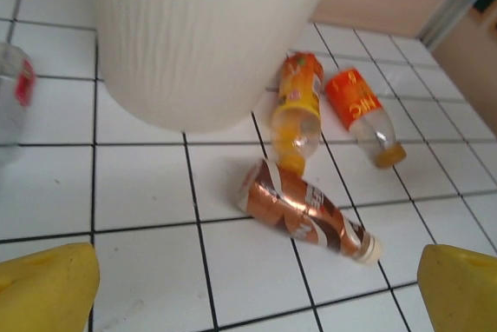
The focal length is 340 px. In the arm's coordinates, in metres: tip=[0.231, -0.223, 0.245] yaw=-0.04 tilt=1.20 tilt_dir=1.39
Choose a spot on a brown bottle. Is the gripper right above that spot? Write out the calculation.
Brown bottle: at (303, 208)
Spot straight below the gripper: below the image
Gap right in the image: about 0.114 m
Gap up in the image: about 0.134 m
Image right, in the arm's axes = (cos(yaw), sin(yaw)) = (cos(-0.04), sin(-0.04)) = (0.999, -0.040)
Image up, in the arm's axes = (-sin(yaw), cos(yaw)) = (0.040, 0.999)
Move = gap right * image right + gap up * image up = 0.114 * (0.999, -0.040) + 0.134 * (0.040, 0.999) = (0.119, 0.129) m
Goal = tip + move = (0.231, -0.223) + (0.119, 0.129) = (0.350, -0.094) m
Distance to move = sqrt(0.119^2 + 0.129^2) = 0.176 m
Lined up (within 0.02 m)? 0.176 >= 0.02, so no
